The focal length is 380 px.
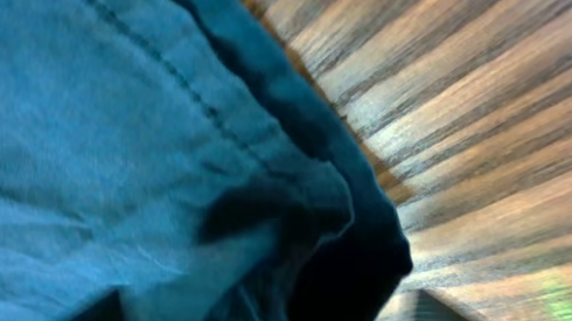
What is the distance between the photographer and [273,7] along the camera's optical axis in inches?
2.52

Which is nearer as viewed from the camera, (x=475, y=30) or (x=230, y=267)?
(x=475, y=30)

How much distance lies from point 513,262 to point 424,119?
5.2 centimetres

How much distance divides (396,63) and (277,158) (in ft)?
0.099

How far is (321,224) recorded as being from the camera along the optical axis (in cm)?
8.9

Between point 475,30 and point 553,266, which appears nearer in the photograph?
point 475,30

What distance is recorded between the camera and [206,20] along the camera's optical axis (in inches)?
2.54

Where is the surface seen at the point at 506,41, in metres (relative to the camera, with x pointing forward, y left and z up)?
(0.061, -0.035, 0.019)

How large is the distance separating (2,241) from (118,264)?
0.040 meters

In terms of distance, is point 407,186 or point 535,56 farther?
point 407,186

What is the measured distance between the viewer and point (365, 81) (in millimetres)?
70

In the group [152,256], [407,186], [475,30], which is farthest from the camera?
[152,256]

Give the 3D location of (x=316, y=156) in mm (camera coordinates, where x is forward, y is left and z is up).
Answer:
(80, -6, 1)

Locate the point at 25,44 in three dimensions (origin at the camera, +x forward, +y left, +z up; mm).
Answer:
(72, 51, 23)

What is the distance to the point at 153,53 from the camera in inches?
2.73

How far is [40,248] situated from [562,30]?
143mm

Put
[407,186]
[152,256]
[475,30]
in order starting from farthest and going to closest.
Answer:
[152,256] → [407,186] → [475,30]

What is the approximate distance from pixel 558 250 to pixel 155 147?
9.8 cm

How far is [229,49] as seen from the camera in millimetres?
67

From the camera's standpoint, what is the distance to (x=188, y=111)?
76 mm

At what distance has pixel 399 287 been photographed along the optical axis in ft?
0.375

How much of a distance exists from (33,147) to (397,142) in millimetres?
85

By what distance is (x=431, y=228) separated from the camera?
3.70 inches
